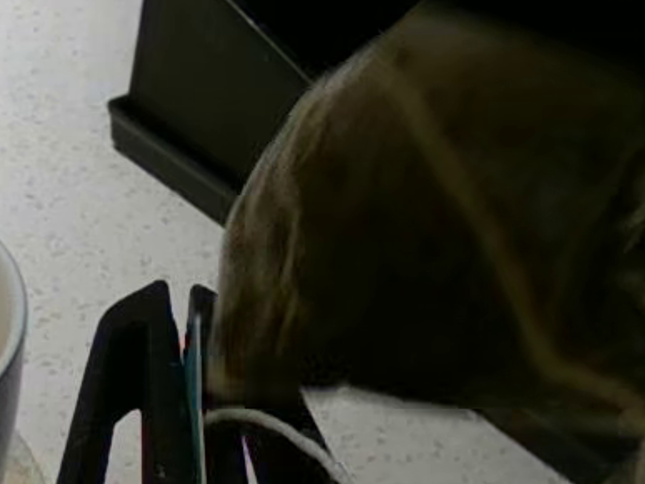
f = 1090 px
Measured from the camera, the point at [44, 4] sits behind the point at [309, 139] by 45.6 cm.
